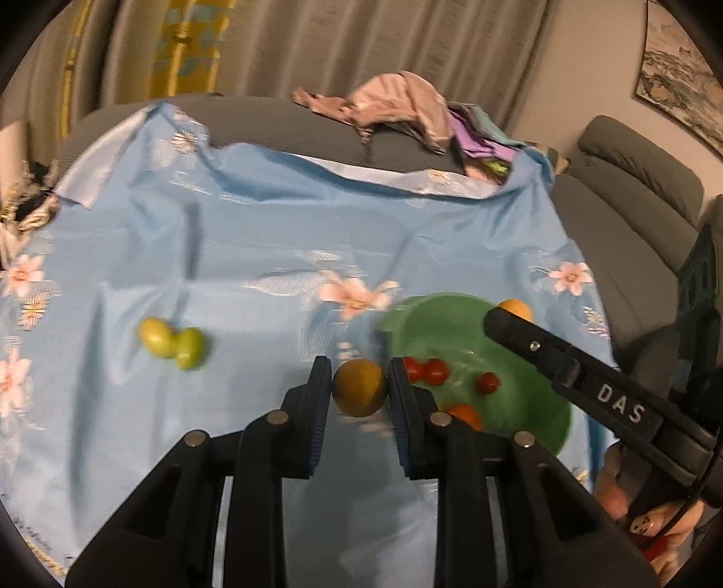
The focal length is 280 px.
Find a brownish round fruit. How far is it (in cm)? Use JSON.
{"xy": [360, 392], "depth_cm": 11.0}
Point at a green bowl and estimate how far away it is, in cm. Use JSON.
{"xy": [533, 398], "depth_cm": 26.0}
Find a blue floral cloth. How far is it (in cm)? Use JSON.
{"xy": [253, 253], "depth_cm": 36.6}
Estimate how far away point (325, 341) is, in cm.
28.0
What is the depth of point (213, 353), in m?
0.24
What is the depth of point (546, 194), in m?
0.61
